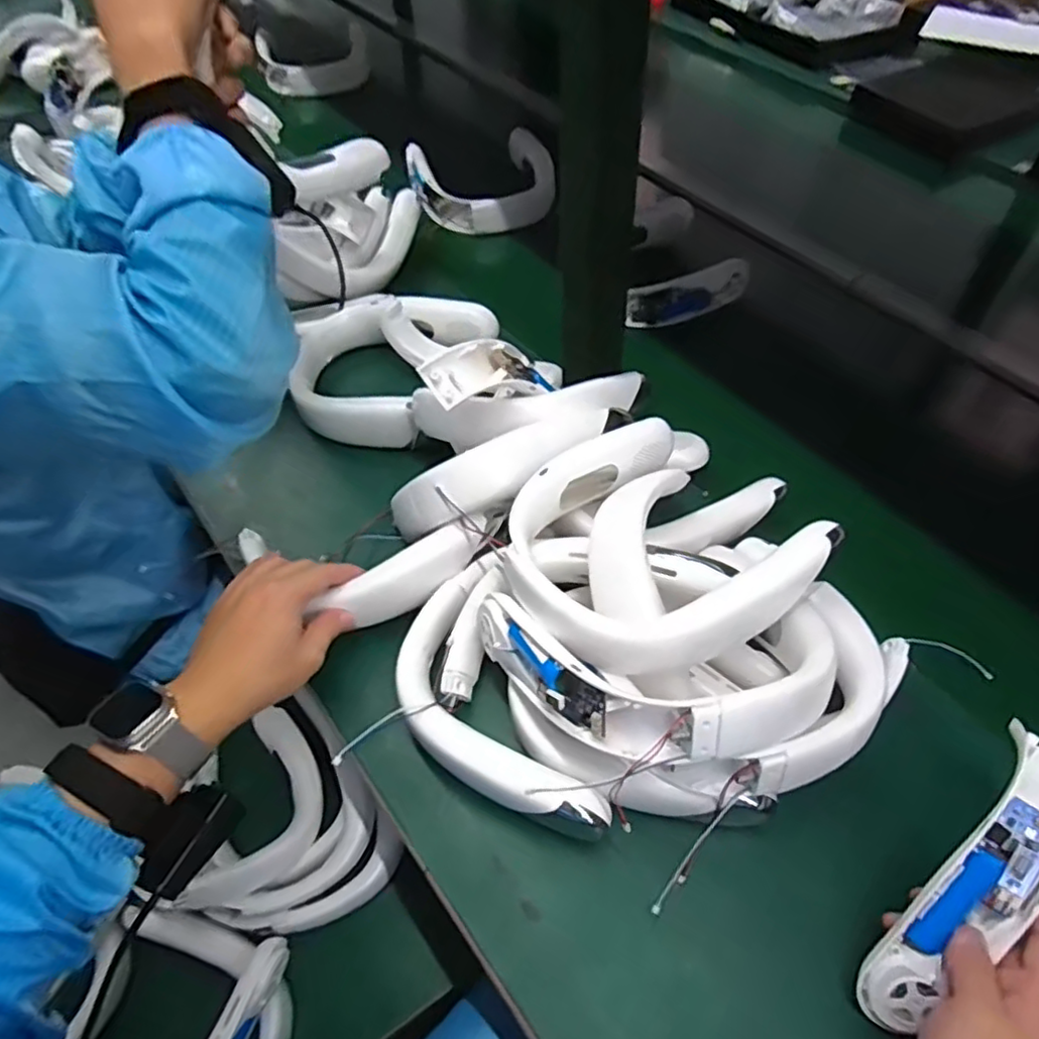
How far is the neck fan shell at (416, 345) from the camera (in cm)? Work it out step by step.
Endpoints: (297, 332), (499, 332)
Real span ≈ 21.1 cm
Apparent span = 499 - 297 = 202 px
Focal length ≈ 670 px
Distance = focal length * real span / apparent span = 670 * 21.1 / 202 = 70.0 cm
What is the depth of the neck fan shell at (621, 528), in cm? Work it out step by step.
Endpoints: (511, 506), (796, 603)
Real span ≈ 20.9 cm
Apparent span = sqrt((796 - 511)^2 + (603 - 506)^2) = 301 px
Distance = focal length * real span / apparent span = 670 * 20.9 / 301 = 46.5 cm
